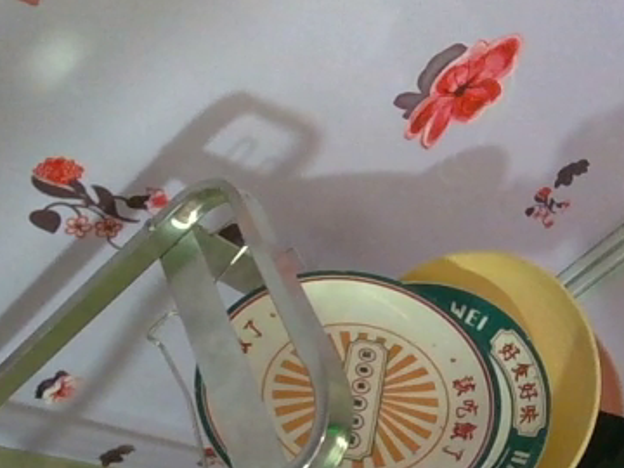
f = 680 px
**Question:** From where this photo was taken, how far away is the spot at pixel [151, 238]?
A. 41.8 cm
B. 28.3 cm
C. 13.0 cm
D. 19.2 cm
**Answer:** A

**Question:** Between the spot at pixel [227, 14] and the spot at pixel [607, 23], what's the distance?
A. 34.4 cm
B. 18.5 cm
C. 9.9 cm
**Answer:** A

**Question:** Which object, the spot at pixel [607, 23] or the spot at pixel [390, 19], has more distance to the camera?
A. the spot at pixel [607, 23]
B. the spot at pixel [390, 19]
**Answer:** A

